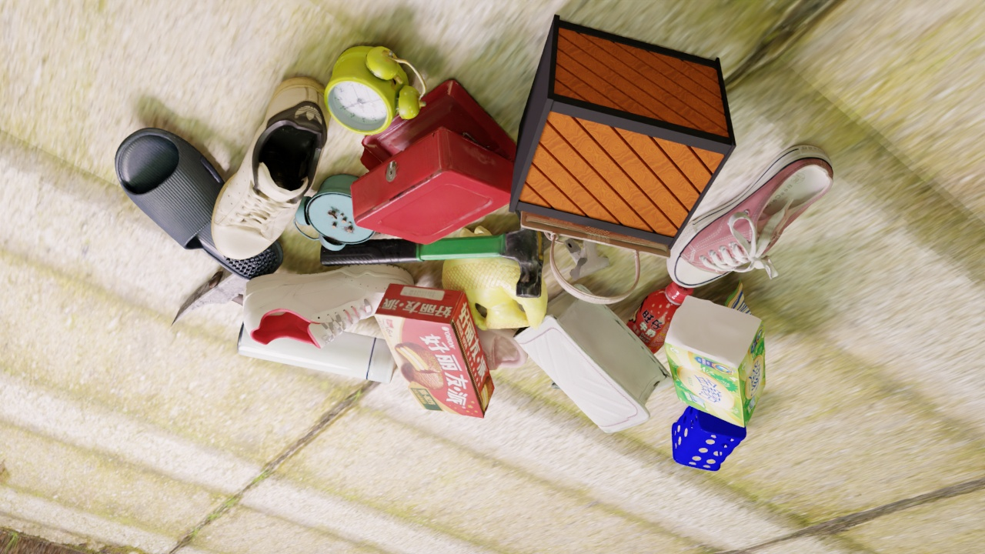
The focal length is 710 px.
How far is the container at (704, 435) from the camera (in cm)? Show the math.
Edges: (672, 425), (734, 449)
True size ~ 11.0 cm
Apparent size = sqrt((734 - 672)**2 + (449 - 425)**2) = 66 px
Depth = focal length * true size / apparent size = 710 * 11.0 / 66 = 118.3 cm
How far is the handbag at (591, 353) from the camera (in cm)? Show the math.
Edges: (546, 315), (648, 417)
True size ~ 20.3 cm
Apparent size = sqrt((648 - 546)**2 + (417 - 315)**2) = 144 px
Depth = focal length * true size / apparent size = 710 * 20.3 / 144 = 100.1 cm
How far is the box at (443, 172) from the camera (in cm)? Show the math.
Edges: (357, 225), (498, 123)
True size ~ 19.5 cm
Apparent size = sqrt((498 - 357)**2 + (225 - 123)**2) = 174 px
Depth = focal length * true size / apparent size = 710 * 19.5 / 174 = 79.6 cm
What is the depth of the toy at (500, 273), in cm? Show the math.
Edges: (442, 284), (545, 284)
True size ~ 13.7 cm
Apparent size = 545 - 442 = 103 px
Depth = focal length * true size / apparent size = 710 * 13.7 / 103 = 94.4 cm
